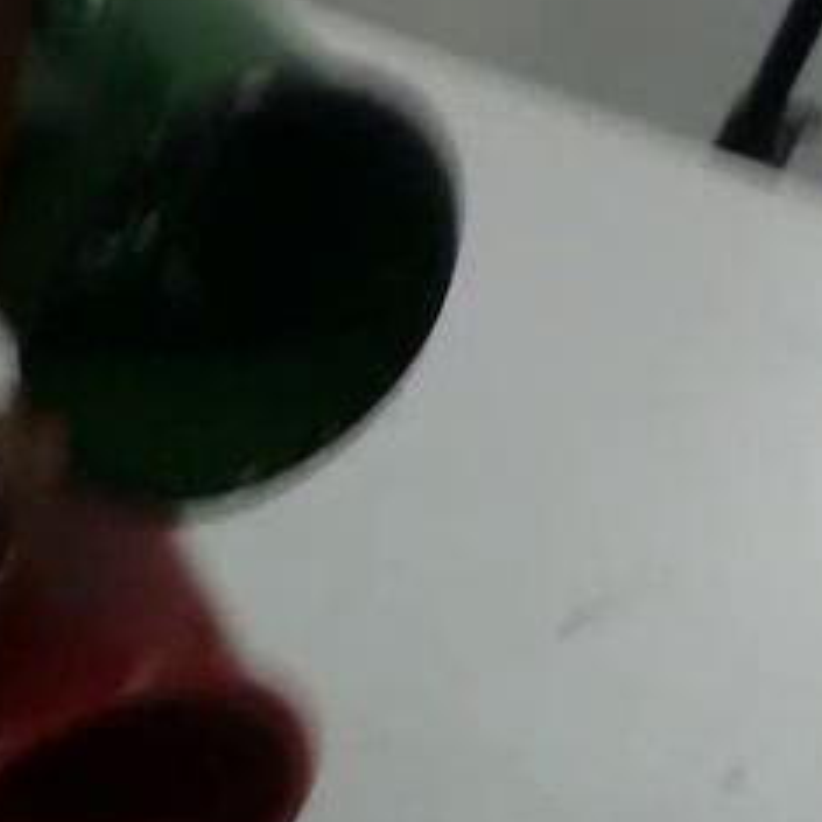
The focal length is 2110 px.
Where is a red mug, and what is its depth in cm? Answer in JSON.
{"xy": [110, 778], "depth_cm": 55.1}
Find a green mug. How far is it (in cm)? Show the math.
Position in the image: (232, 222)
Opposite edges: (182, 503), (266, 6)
Size in pixels = sqrt((266 - 182)^2 + (503 - 6)^2) = 504 px
Actual size ≈ 9.2 cm
Distance from the camera = focal length * actual size / size in pixels = 2110 * 9.2 / 504 = 38.5 cm
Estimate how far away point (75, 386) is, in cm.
41.4
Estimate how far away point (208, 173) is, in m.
0.422
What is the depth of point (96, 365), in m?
0.423
